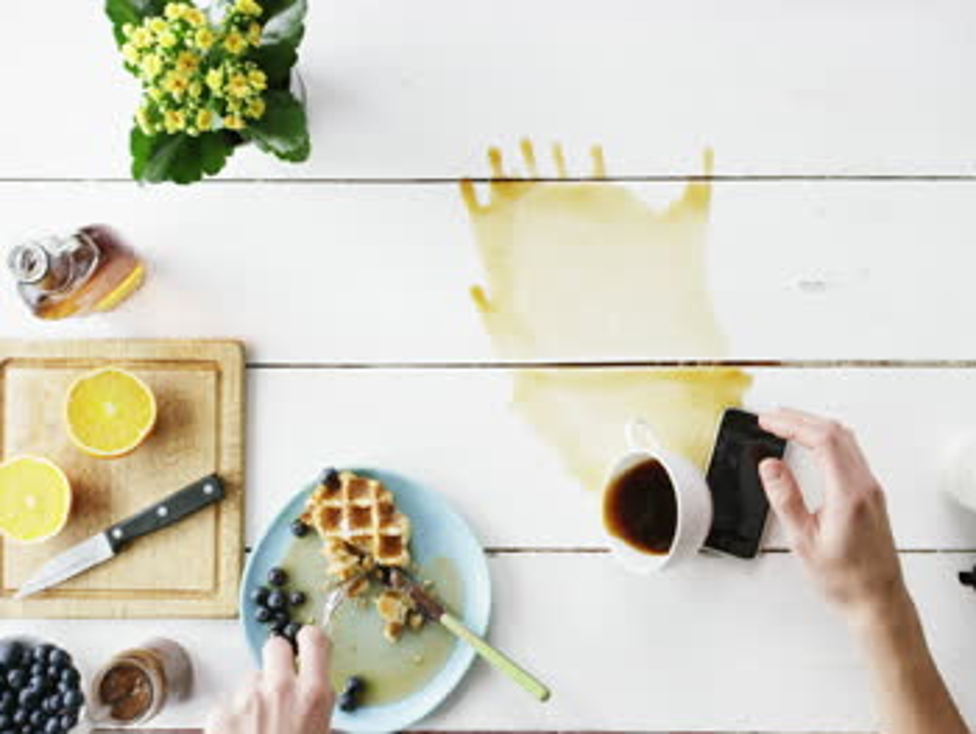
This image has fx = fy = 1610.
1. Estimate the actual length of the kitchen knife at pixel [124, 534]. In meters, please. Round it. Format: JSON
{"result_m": 0.2}
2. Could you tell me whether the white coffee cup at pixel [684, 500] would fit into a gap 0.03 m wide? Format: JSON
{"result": false}
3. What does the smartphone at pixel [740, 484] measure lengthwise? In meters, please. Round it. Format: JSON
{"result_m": 0.1}
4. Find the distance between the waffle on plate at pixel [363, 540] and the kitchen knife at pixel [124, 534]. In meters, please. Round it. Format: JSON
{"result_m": 0.2}
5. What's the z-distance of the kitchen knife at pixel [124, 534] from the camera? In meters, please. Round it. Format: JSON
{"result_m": 1.3}
